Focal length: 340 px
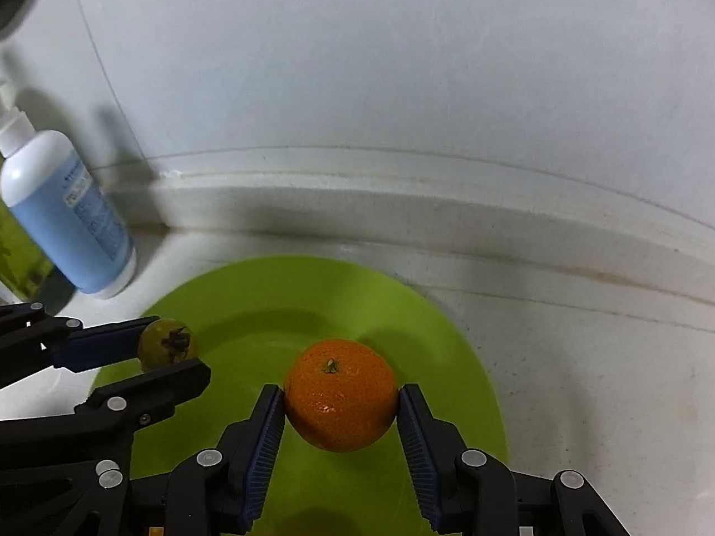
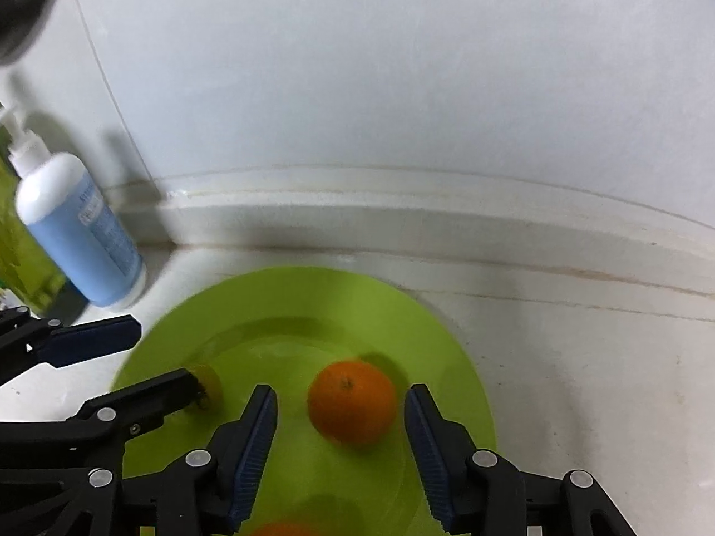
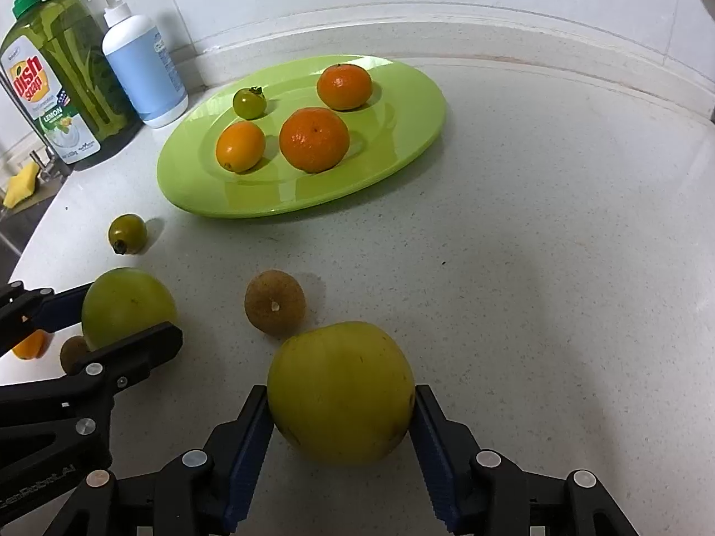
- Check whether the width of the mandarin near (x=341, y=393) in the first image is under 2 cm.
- No
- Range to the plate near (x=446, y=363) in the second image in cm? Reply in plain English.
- I'd estimate 16.7 cm.
